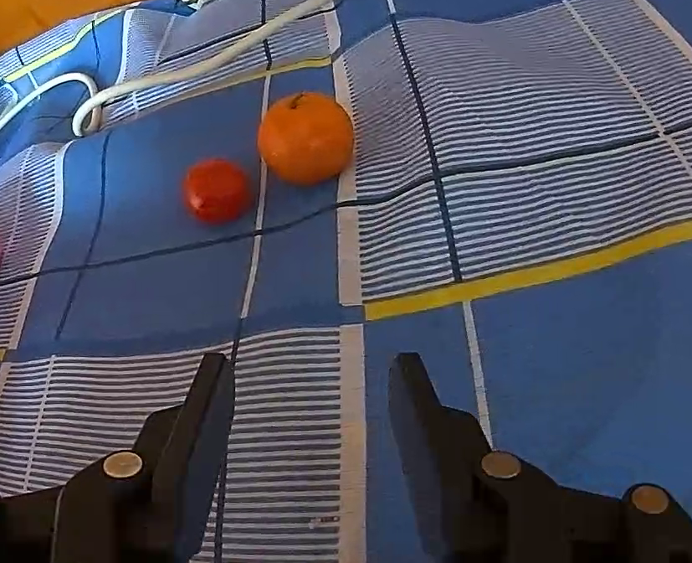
### Tell me the distance from the camera to the orange @ (x=304, y=136). Measure in cm. Return JSON.
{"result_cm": 19.4}

### Depth reading at the cloth @ (x=615, y=357)? Measure in cm. Return JSON.
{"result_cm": 13.4}

### how far away is the spot at (x=591, y=182) from the camera in this shot
Measure in cm. Return JSON.
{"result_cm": 16.7}

